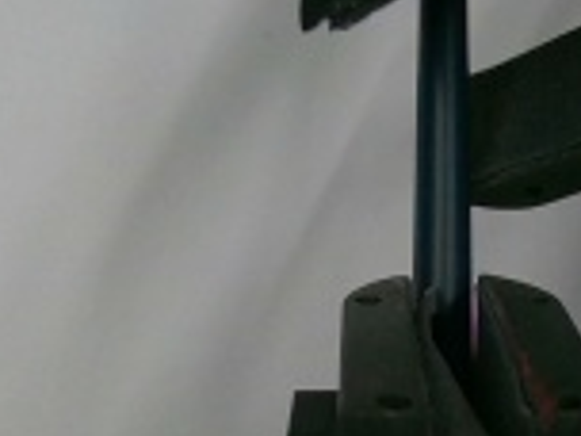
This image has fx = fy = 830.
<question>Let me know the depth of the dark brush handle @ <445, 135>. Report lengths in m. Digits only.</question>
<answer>0.09</answer>
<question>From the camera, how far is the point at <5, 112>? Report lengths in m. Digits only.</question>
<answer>0.18</answer>
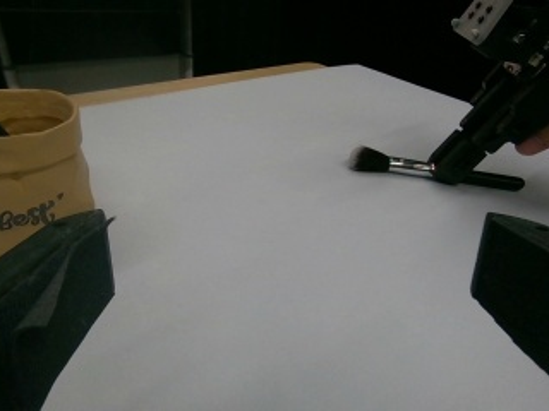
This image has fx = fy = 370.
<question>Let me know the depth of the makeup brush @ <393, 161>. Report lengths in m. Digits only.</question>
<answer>0.34</answer>
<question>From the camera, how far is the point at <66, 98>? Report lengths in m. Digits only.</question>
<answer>0.21</answer>
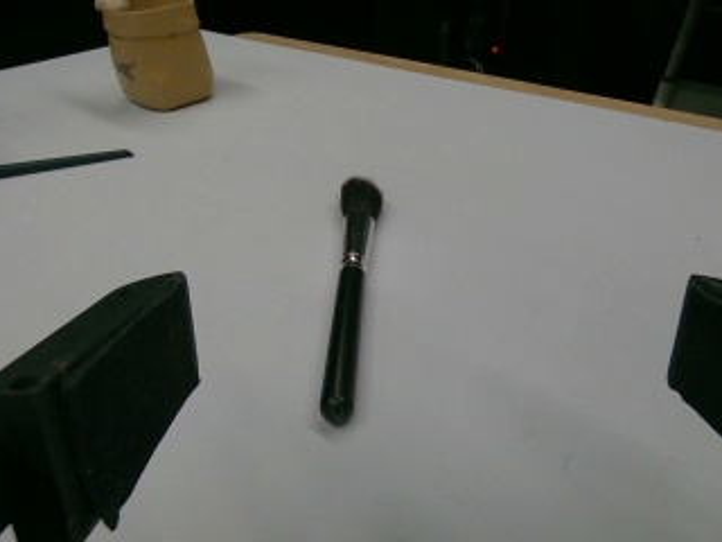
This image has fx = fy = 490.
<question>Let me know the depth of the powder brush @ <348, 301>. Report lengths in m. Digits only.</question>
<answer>0.20</answer>
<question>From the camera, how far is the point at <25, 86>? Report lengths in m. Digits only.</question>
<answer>0.48</answer>
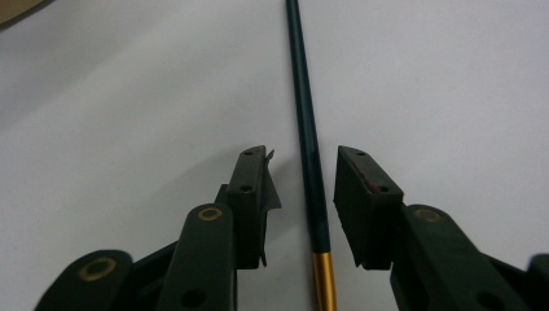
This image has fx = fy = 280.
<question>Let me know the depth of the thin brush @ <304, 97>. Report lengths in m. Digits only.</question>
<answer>0.12</answer>
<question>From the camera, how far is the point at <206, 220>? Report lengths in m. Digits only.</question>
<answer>0.06</answer>
